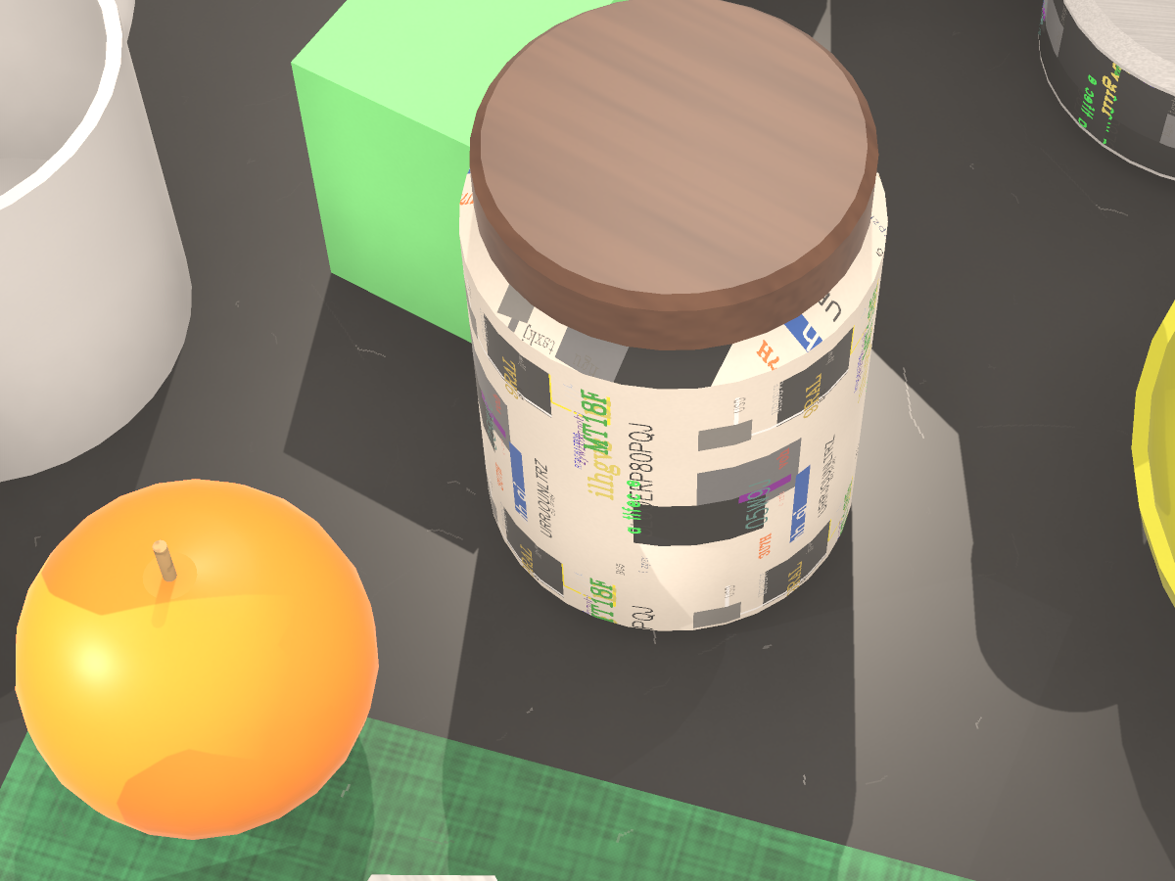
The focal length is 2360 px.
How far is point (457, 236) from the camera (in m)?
0.483
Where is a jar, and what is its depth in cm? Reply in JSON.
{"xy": [672, 306], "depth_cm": 38.3}
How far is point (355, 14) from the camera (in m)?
0.474
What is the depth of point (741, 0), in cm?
56.7
